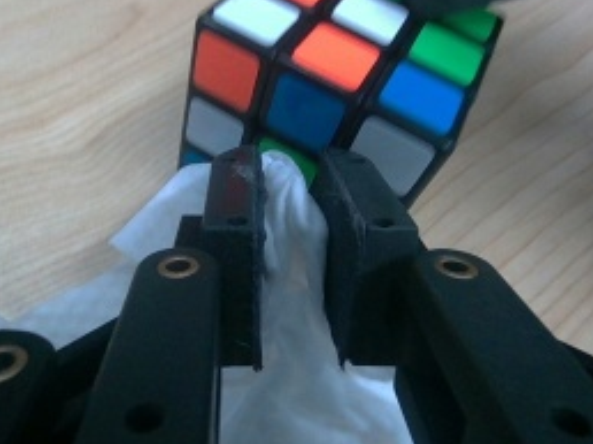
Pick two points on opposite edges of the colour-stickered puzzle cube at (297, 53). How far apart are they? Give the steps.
True size ≈ 5.9 cm
Edge pixels: (197, 36), (476, 85)
Size in pixels = √((476 - 197)² + (85 - 36)²) = 283 px
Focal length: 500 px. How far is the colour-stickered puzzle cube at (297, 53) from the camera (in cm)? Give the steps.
Distance from the camera = focal length · true size / size in pixels = 500 · 5.9 / 283 = 10.4 cm
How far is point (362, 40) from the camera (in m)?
0.106
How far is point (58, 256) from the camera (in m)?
0.133
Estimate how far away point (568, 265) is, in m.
0.151
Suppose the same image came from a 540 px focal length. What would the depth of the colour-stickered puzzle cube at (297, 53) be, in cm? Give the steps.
Distance from the camera = focal length · true size / size in pixels = 540 · 5.9 / 283 = 11.3 cm
